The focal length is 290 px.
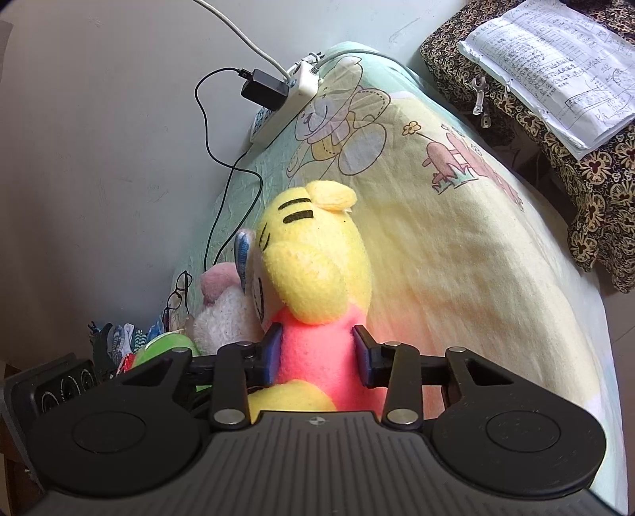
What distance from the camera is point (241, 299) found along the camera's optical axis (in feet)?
0.715

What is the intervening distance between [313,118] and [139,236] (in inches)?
23.49

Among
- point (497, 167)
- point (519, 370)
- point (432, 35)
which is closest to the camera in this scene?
point (519, 370)

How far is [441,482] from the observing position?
0.121ft

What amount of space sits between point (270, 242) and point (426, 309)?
0.333ft

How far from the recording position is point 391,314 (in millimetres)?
190

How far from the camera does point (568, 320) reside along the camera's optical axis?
10.9 cm

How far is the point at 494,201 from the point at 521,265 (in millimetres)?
49

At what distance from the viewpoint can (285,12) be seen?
37.4 cm

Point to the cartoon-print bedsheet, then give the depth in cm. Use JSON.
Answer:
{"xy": [456, 246], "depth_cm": 16.7}

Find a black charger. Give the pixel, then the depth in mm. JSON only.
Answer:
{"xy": [263, 89], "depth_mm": 386}

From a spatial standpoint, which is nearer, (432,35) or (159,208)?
(432,35)

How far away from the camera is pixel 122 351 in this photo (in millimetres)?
835

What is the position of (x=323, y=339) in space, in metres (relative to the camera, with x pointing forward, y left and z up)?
(0.118, -0.002, -0.033)

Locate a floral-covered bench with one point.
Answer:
(595, 178)

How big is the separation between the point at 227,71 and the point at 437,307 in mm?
520

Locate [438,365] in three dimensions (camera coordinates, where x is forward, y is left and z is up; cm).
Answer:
(8.4, -3.8, -3.4)

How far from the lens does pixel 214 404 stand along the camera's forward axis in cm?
5.9

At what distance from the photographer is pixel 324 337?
0.119 m

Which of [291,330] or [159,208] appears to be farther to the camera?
[159,208]

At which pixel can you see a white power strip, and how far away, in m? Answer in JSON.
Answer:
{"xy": [286, 105], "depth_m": 0.415}
